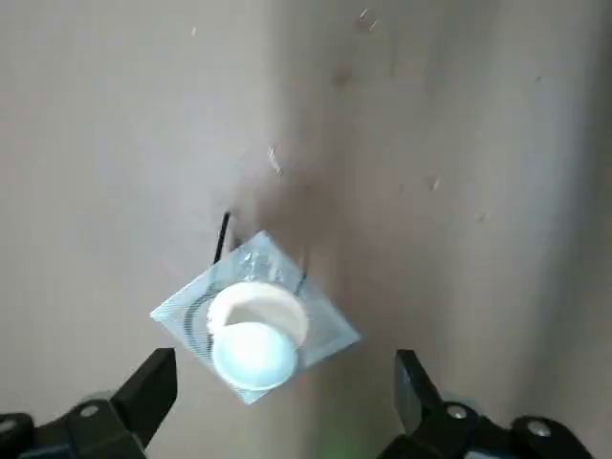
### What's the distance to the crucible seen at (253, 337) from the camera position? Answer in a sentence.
I'd say 290 millimetres.

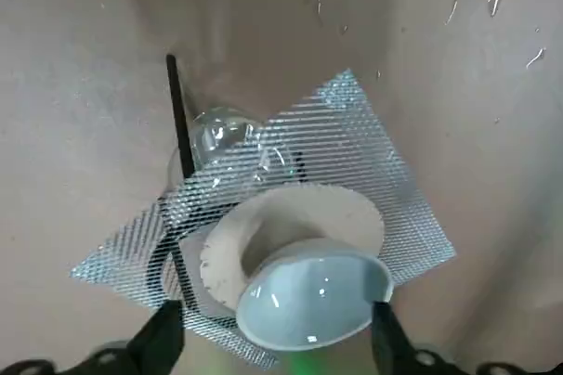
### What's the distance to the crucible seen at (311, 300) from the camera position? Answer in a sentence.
I'd say 147 millimetres.

